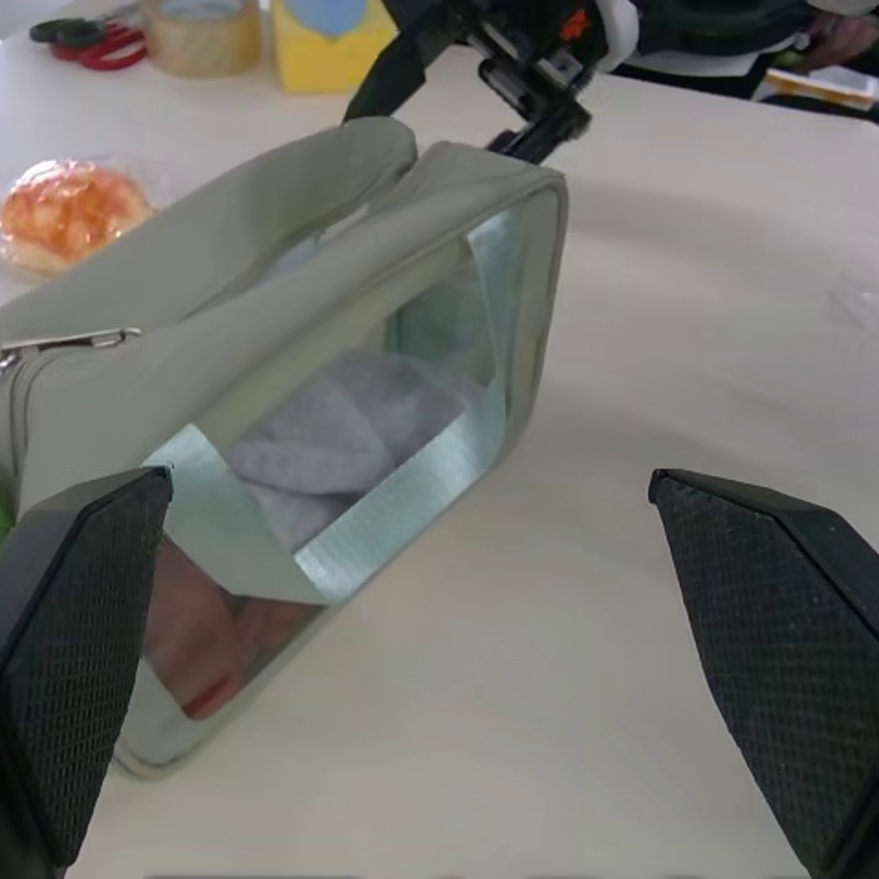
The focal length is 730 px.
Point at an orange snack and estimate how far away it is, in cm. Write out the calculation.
Position in the image: (65, 209)
Opposite edges: (3, 247), (119, 174)
Apparent size = √((119 − 3)² + (247 − 174)²) = 137 px
Physical size ≈ 8.5 cm
Depth = focal length × physical size ÷ apparent size = 730 × 8.5 ÷ 137 = 45.3 cm
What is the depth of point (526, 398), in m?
0.33
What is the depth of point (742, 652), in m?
0.08
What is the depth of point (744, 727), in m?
0.08
